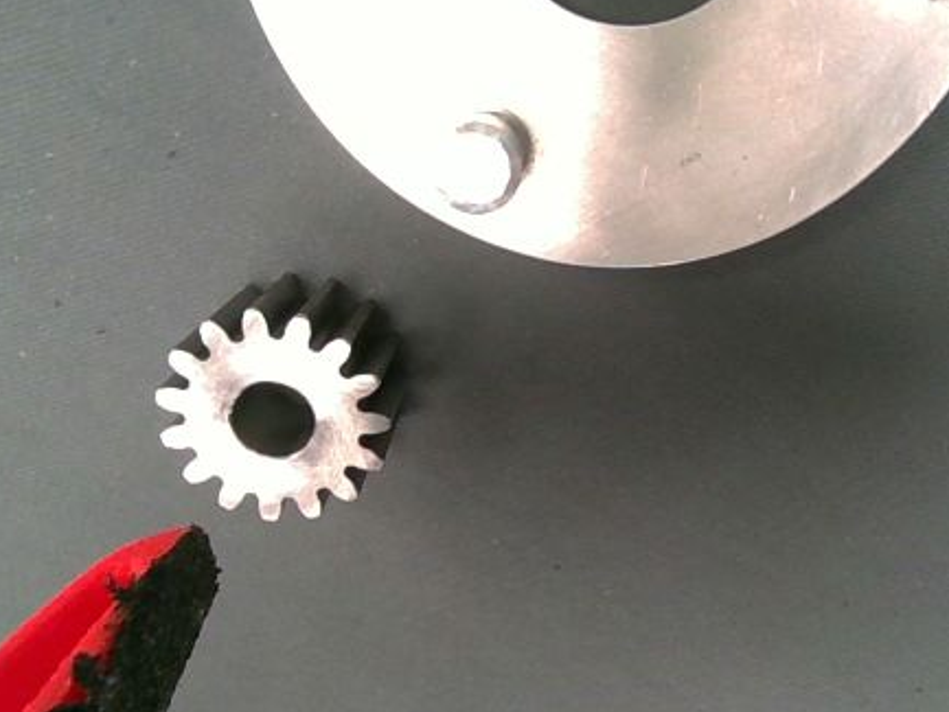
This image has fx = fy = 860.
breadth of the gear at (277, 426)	1.5 inches
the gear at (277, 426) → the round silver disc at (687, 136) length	3.5 inches
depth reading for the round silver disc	5.8 inches
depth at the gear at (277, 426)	6.0 inches
